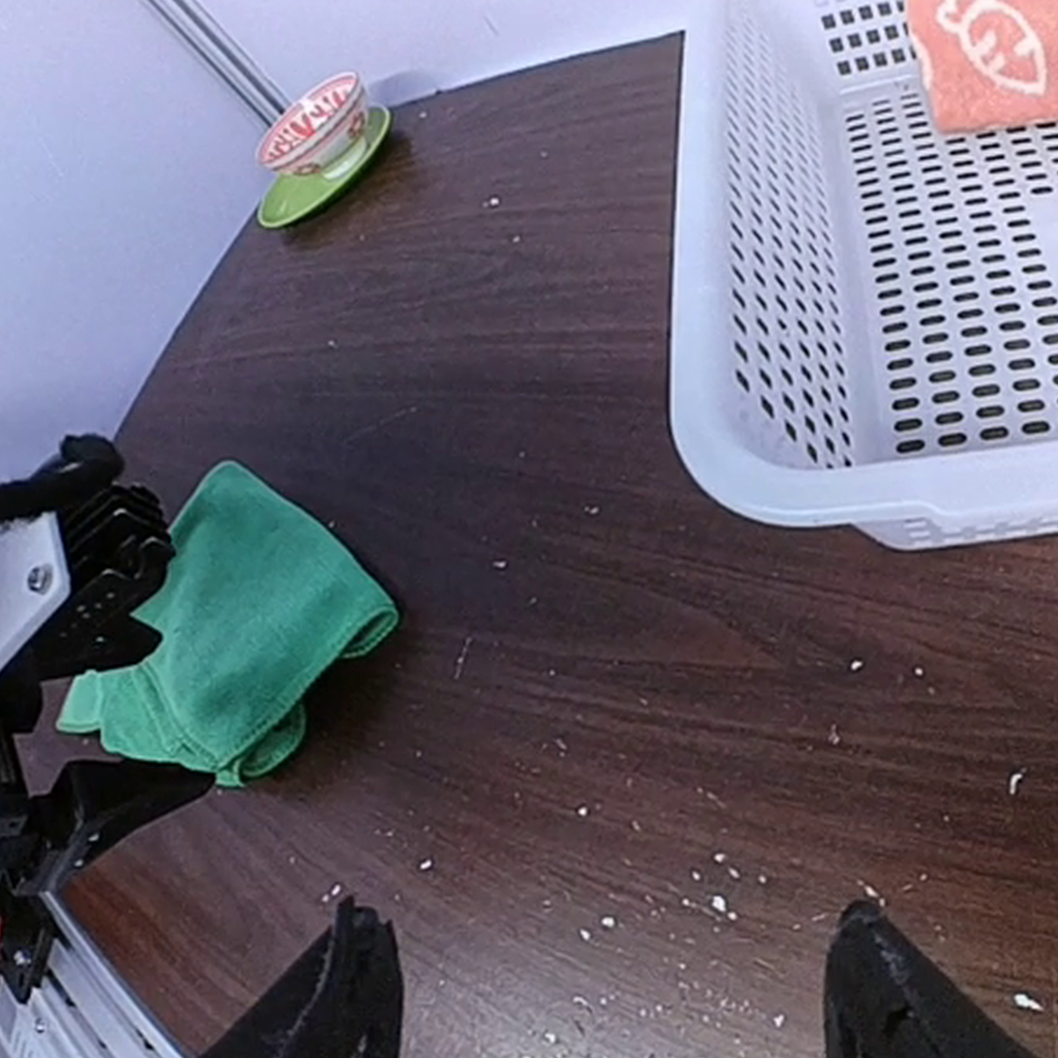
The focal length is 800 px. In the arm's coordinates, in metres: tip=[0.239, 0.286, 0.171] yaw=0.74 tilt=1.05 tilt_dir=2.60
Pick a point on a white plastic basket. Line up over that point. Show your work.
White plastic basket: pixel (1054, 328)
Where the gripper would land: (843, 948)
Gap right in the picture ≈ 0.121 m
Gap up in the picture ≈ 0.201 m
Picture right, in the arm's axes = (cos(yaw), sin(yaw)) = (cos(0.74), sin(0.74)) = (0.738, 0.674)
Picture up, in the arm's axes = (-sin(yaw), cos(yaw)) = (-0.674, 0.738)
Move = gap right × picture right + gap up × picture up = 0.121 × (0.738, 0.674) + 0.201 × (-0.674, 0.738) = (-0.046, 0.230) m
New position = tip + move = (0.239, 0.286) + (-0.046, 0.230) = (0.193, 0.516) m
Distance to move = √((-0.046)² + 0.230²) = 0.235 m
Lined up to begin with (within 0.02 m)? 0.235 ≥ 0.02, so no
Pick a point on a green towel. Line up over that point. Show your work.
Green towel: pixel (268, 600)
Where the gripper would land: (843, 948)
Gap right in the picture ≈ -0.242 m
Gap up in the picture ≈ 0.162 m
Picture right, in the arm's axes = (cos(yaw), sin(yaw)) = (cos(0.74), sin(0.74)) = (0.738, 0.674)
Picture up, in the arm's axes = (-sin(yaw), cos(yaw)) = (-0.674, 0.738)
Move = gap right × picture right + gap up × picture up = -0.242 × (0.738, 0.674) + 0.162 × (-0.674, 0.738) = (-0.288, -0.044) m
New position = tip + move = (0.239, 0.286) + (-0.288, -0.044) = (-0.049, 0.242) m
Distance to move = √((-0.288)² + (-0.044)²) = 0.291 m
Lined up to begin with (within 0.02 m)? 0.291 ≥ 0.02, so no
